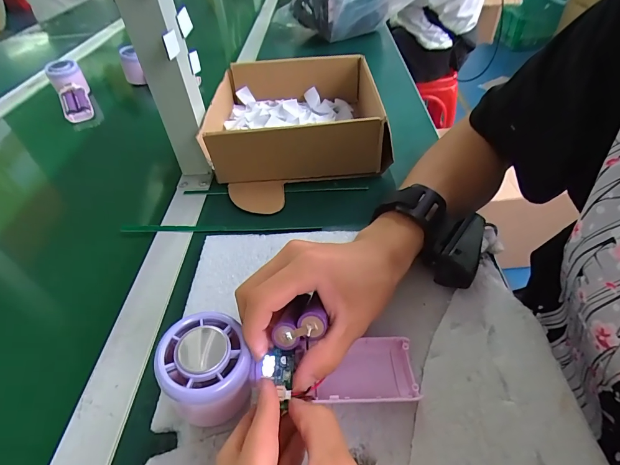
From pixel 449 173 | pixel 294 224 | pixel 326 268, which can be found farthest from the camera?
pixel 294 224

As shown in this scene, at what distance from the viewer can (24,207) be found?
0.735m

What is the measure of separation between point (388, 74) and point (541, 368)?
0.603 metres

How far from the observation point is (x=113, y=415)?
0.823 feet

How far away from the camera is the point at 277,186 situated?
43.0 centimetres

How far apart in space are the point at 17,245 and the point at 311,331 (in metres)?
0.836

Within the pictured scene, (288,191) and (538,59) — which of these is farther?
(288,191)

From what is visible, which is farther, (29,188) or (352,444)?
(29,188)

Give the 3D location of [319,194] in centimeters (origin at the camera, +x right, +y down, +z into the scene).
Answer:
(1.1, -4.4, 40.9)

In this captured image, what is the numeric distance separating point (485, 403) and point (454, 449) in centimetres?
3.8

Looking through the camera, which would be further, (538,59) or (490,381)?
(538,59)

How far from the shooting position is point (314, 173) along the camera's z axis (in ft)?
1.385

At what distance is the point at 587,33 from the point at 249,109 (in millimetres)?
405

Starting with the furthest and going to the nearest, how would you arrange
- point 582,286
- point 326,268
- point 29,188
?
1. point 29,188
2. point 582,286
3. point 326,268

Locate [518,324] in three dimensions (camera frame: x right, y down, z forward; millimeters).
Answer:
(158, 70, 266)

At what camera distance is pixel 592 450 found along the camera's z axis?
0.690ft

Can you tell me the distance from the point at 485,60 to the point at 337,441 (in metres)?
2.790

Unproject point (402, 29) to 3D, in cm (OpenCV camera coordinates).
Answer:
(32.4, -71.6, 123.8)

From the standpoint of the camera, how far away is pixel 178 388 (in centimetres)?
19.7

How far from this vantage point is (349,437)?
22.9 centimetres

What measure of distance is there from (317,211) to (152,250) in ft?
0.594

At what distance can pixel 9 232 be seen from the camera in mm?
742

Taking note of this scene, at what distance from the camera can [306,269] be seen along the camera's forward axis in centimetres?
21.4
